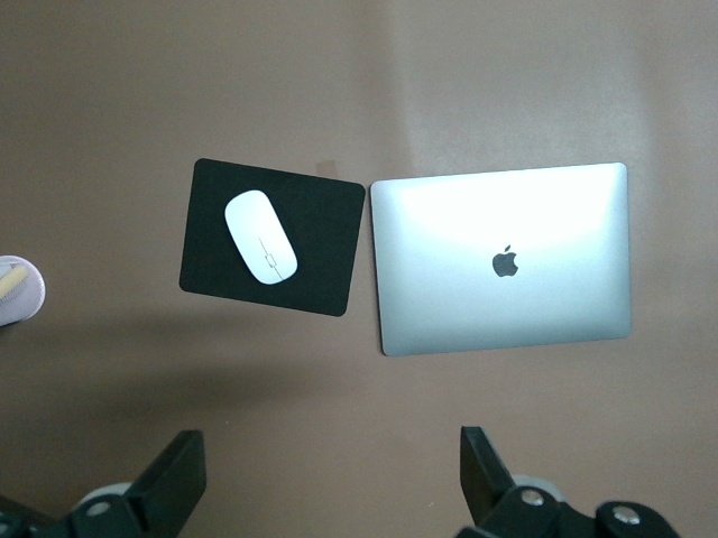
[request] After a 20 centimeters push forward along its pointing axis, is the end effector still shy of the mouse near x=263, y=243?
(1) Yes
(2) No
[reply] 1
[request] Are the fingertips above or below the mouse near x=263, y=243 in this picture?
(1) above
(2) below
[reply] 2
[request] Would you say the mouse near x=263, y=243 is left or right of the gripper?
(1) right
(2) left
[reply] 2
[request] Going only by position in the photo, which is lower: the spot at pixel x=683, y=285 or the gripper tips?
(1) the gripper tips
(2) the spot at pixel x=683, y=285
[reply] 1
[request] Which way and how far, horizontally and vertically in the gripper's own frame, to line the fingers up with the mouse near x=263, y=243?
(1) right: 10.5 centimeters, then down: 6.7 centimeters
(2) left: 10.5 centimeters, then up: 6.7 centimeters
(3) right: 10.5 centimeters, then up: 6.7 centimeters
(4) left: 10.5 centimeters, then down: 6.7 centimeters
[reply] 2
